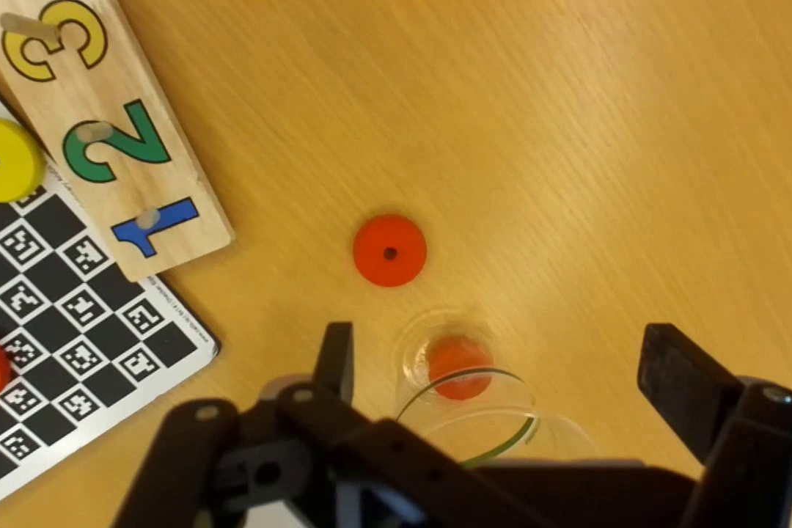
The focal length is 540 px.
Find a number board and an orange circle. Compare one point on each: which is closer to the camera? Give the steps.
Number board: pixel (87, 91), depth: about 22.6 cm
Orange circle: pixel (457, 356), depth: about 28.9 cm
Compare the depths: 22.6 < 28.9
Answer: number board
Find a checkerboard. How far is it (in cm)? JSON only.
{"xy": [54, 331], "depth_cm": 27.0}
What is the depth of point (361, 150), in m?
0.258
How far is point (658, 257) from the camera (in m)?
0.287
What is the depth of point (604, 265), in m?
0.287
